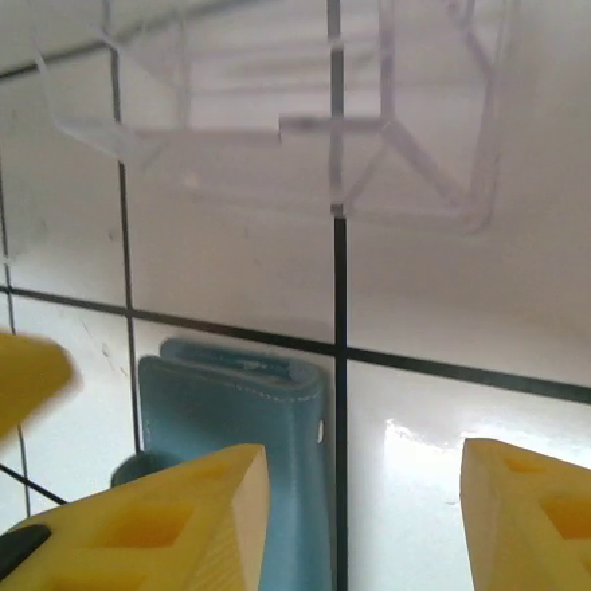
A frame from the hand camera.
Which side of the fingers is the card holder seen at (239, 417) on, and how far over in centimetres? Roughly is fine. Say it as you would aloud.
left three centimetres
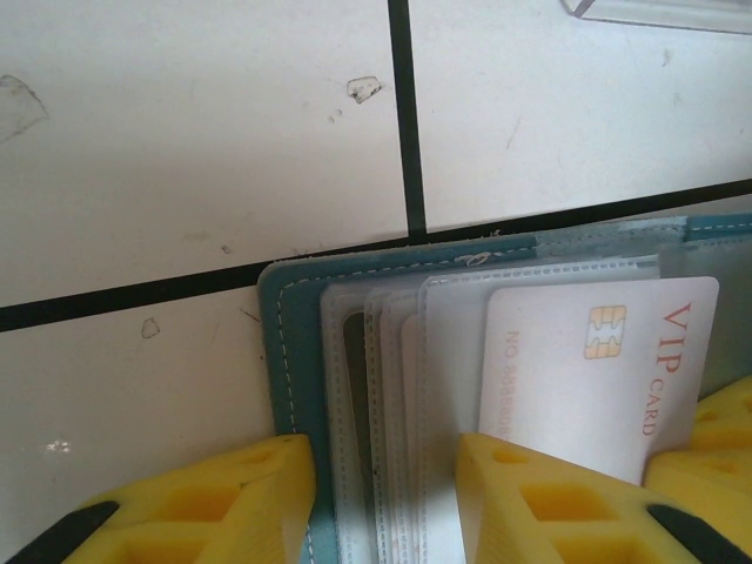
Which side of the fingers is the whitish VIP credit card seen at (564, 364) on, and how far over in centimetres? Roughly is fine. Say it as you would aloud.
right four centimetres
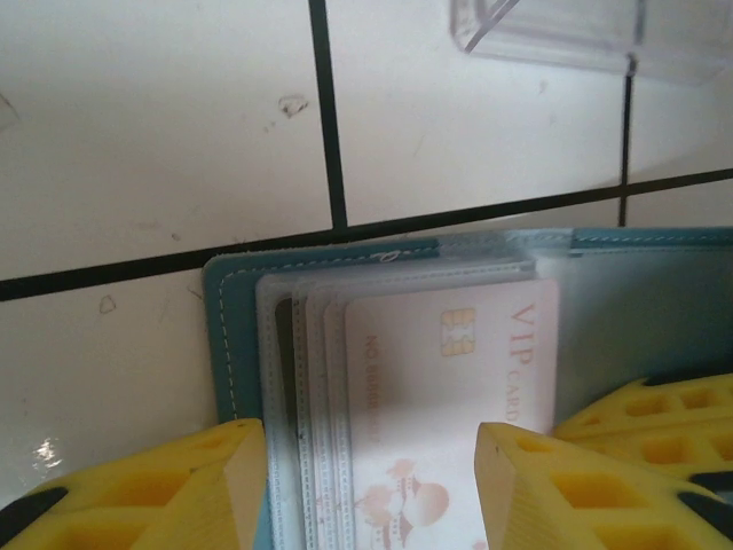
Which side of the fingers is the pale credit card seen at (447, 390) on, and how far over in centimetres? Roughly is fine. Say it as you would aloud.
right two centimetres
